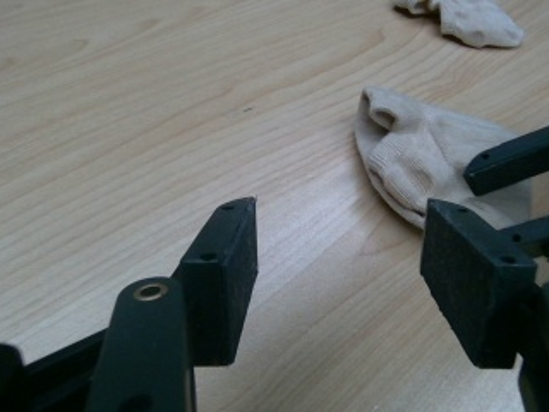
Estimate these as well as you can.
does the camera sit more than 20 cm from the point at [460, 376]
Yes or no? No.
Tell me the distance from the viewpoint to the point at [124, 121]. 20.7 cm.
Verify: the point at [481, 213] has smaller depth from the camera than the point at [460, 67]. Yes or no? Yes.
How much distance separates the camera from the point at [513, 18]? 30.4 cm.
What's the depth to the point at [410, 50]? 26.3 cm.
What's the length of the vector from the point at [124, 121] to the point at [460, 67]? 22.4 cm.
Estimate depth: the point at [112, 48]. 24.5 cm.
